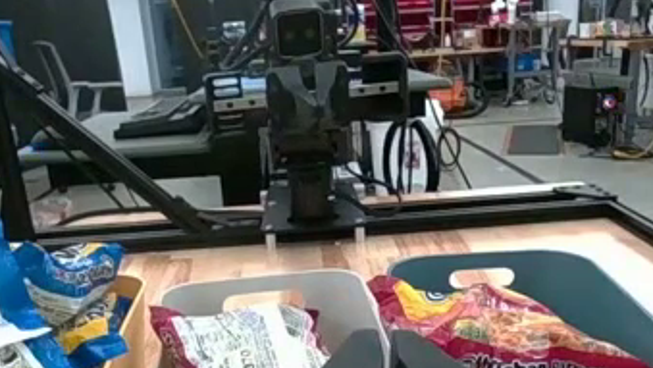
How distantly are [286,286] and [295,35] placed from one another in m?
0.259

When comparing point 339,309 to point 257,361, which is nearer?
point 257,361

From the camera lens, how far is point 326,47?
60.0 centimetres

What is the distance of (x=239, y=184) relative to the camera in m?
1.170

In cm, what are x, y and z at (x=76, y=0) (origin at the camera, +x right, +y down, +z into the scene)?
(-171.1, -123.7, 445.5)

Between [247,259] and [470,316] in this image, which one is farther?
[247,259]

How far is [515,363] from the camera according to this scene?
31.9 cm

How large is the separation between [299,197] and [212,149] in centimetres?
40.8

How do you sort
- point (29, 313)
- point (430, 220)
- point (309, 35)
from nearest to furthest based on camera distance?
point (29, 313)
point (309, 35)
point (430, 220)

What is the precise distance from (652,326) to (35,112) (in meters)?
0.686

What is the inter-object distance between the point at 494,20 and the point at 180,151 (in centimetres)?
447.1

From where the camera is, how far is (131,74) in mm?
4907

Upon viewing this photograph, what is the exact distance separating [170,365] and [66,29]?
4406 mm

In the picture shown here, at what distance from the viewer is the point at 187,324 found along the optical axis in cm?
39.8

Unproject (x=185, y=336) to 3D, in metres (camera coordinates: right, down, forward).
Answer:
(-0.088, 0.095, 0.388)

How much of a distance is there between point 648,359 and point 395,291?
0.148m

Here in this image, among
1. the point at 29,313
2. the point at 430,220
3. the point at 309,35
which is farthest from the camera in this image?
the point at 430,220

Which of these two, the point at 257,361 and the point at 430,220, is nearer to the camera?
the point at 257,361

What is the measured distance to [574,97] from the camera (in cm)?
507.2

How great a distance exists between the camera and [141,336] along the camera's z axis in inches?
16.74

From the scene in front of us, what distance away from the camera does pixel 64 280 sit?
37.1 cm

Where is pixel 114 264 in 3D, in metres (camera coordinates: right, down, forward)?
(-0.148, 0.057, 0.437)

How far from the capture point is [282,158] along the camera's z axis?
2.568 feet
